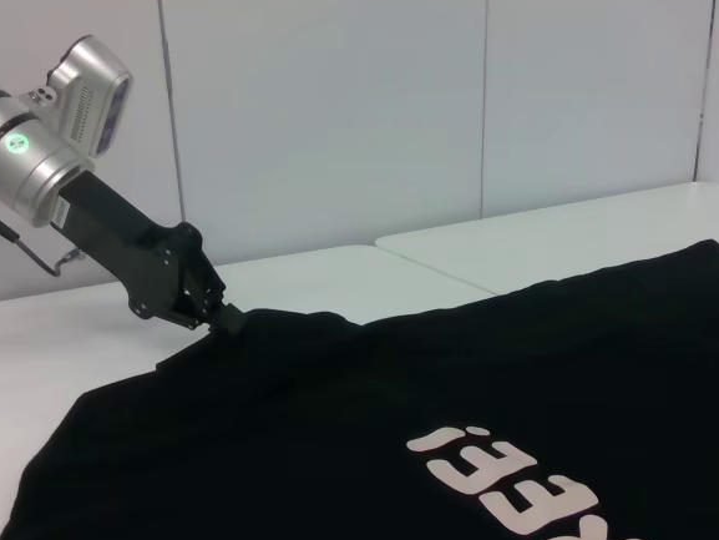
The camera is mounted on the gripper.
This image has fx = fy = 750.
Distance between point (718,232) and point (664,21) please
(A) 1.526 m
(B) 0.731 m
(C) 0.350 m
C

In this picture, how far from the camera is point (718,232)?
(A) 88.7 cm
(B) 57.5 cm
A

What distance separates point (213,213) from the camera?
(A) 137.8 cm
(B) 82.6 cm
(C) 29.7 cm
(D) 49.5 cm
B

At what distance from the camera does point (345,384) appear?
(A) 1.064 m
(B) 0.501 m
B

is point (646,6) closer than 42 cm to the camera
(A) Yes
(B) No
B

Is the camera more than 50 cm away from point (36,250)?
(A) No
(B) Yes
B

